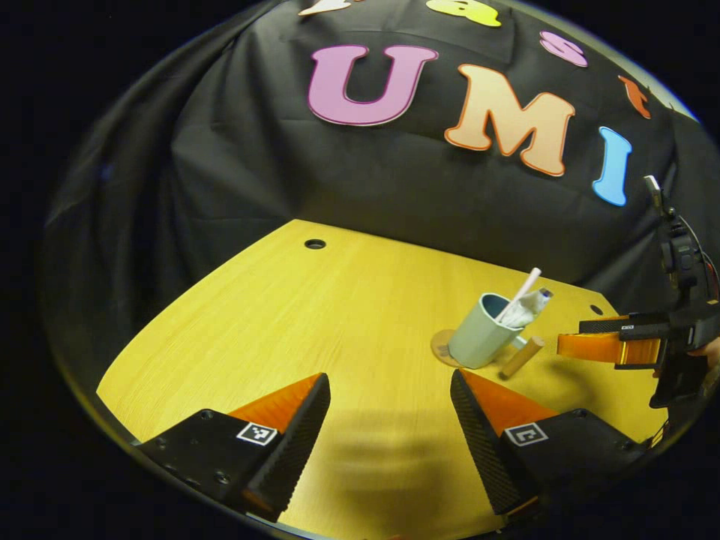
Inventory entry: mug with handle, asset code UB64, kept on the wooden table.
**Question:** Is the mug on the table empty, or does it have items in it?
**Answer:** The mug has items in it.

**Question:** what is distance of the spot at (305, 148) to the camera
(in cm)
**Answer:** 53.8

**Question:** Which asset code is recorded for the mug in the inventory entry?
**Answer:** UB64

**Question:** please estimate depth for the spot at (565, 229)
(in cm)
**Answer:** 48.3

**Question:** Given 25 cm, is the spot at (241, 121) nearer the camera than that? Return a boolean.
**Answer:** False

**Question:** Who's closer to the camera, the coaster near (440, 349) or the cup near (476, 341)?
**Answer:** cup

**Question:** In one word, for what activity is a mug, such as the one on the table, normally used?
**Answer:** Drinking

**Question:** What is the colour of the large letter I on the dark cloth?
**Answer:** Light blue

